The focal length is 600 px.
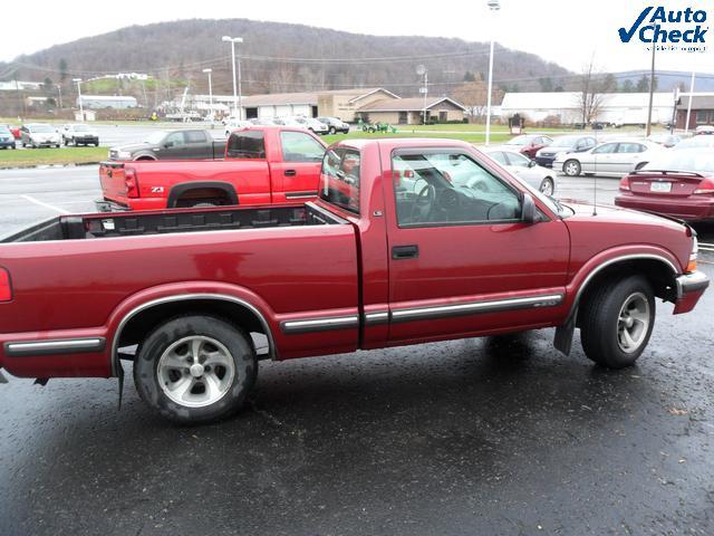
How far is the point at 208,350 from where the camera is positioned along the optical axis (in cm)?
392

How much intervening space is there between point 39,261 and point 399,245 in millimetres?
2158

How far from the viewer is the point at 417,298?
4047 mm

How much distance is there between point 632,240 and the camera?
176 inches

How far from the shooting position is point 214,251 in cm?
363

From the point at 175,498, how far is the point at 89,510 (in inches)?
16.6

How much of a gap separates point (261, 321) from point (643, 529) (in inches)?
93.1

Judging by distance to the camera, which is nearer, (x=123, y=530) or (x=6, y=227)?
(x=123, y=530)

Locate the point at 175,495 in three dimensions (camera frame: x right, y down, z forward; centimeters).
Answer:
(-97, 121, 319)

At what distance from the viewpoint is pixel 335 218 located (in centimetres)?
438

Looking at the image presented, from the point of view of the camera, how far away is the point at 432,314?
4.08m

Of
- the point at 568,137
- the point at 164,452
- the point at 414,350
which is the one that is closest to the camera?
the point at 164,452

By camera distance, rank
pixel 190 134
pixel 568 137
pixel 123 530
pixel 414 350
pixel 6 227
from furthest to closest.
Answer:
pixel 568 137, pixel 190 134, pixel 6 227, pixel 414 350, pixel 123 530

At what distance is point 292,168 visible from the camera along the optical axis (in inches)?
364

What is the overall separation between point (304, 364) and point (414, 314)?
1.31 m

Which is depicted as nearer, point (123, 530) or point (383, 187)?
point (123, 530)

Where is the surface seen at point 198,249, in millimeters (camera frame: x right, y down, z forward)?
(-959, -111, 3607)

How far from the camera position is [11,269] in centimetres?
337

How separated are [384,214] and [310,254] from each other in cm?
57

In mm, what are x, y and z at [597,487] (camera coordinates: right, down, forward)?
(1297, 1183, 3225)

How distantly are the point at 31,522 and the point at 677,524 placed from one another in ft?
10.5

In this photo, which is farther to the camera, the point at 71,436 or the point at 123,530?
the point at 71,436

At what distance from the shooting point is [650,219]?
467 centimetres
